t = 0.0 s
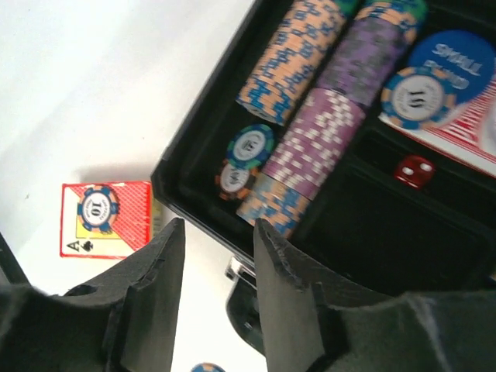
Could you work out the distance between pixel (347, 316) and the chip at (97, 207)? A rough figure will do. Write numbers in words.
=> Two hundred seventy-two millimetres
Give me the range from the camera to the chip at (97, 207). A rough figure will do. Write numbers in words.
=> Two hundred seventy-six millimetres
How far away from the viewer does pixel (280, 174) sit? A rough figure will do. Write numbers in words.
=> Two hundred twenty-two millimetres
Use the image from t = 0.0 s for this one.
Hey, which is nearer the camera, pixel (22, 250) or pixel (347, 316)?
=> Pixel (347, 316)
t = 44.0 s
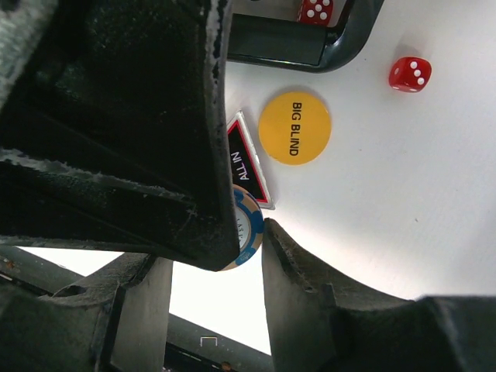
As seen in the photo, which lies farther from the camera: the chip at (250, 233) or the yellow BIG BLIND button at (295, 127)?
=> The yellow BIG BLIND button
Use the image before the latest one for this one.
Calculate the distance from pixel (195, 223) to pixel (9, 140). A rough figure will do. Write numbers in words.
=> Two hundred fifty-seven millimetres
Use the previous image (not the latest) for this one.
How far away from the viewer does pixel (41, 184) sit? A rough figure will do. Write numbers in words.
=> Three hundred twenty-two millimetres
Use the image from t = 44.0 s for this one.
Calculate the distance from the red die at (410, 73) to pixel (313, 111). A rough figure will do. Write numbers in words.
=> Sixty millimetres
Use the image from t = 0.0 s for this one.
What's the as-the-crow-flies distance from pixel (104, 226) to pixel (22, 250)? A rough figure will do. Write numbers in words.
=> One hundred twenty-one millimetres
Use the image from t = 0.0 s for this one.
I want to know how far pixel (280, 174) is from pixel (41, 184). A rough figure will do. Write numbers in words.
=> Two hundred fifty-one millimetres
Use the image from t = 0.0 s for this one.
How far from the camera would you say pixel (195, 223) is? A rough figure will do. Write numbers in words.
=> Two hundred twenty-nine millimetres
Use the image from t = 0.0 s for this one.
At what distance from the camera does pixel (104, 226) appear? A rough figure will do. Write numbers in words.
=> Two hundred seventy-three millimetres
